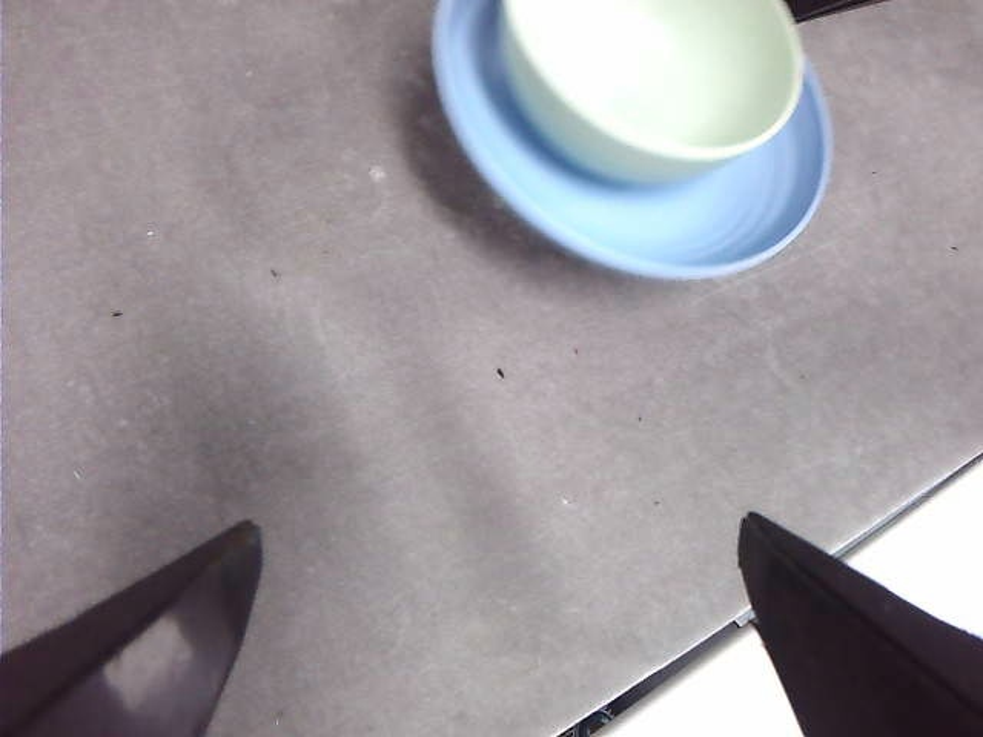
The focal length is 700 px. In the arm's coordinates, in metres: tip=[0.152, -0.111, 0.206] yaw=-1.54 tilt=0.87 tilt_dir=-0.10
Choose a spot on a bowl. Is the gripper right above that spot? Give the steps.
Bowl: at (650, 91)
Going straight down, the gripper lands at: (435, 662)
Error right in the picture: about 0.108 m
Error up in the picture: about 0.301 m
Picture right, in the arm's axes = (cos(yaw), sin(yaw)) = (cos(-1.54), sin(-1.54)) = (0.031, -1.000)
Picture up, in the arm's axes = (-sin(yaw), cos(yaw)) = (1.000, 0.031)
Move = error right * picture right + error up * picture up = 0.108 * (0.031, -1.000) + 0.301 * (1.000, 0.031) = (0.304, -0.099) m
New position = tip + move = (0.152, -0.111) + (0.304, -0.099) = (0.456, -0.210) m
Distance to move = sqrt(0.304^2 + (-0.099)^2) = 0.320 m
Lined up (within 0.02 m)? 0.320 >= 0.02, so no
